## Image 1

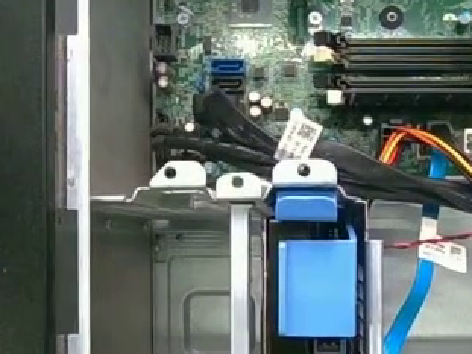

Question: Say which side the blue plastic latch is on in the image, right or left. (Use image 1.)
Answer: right

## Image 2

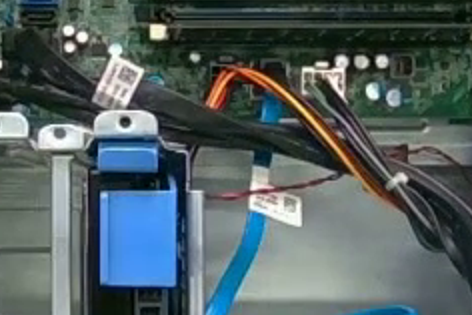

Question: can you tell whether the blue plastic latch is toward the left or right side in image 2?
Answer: left

